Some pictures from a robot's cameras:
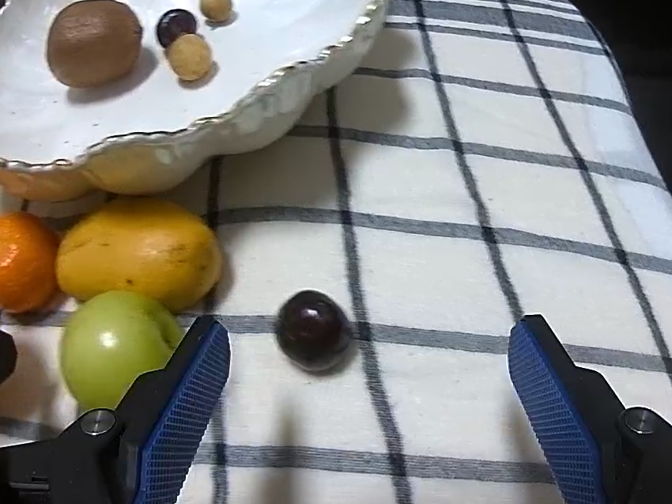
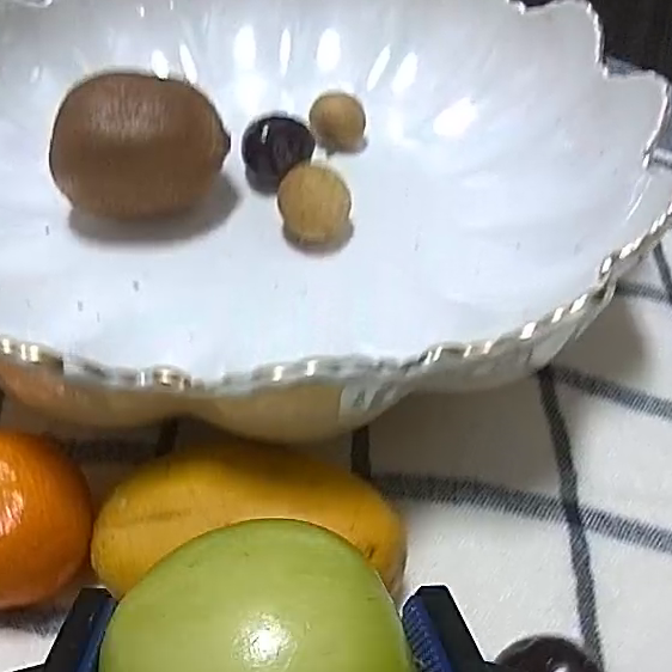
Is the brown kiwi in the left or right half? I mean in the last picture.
Left
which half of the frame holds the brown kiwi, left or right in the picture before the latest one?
Left
